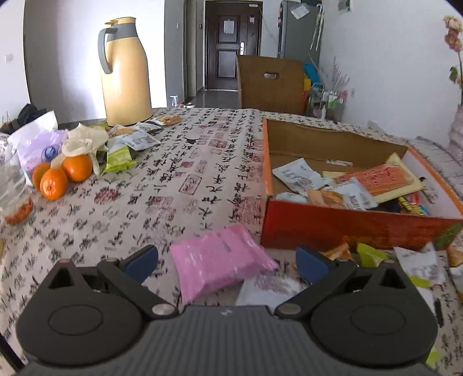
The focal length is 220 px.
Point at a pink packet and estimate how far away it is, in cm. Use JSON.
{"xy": [216, 260], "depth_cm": 18.1}
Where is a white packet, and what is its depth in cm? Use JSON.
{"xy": [296, 174], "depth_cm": 32.6}
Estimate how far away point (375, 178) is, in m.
0.288
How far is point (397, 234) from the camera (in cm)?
18.8
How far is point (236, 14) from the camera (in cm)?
333.5
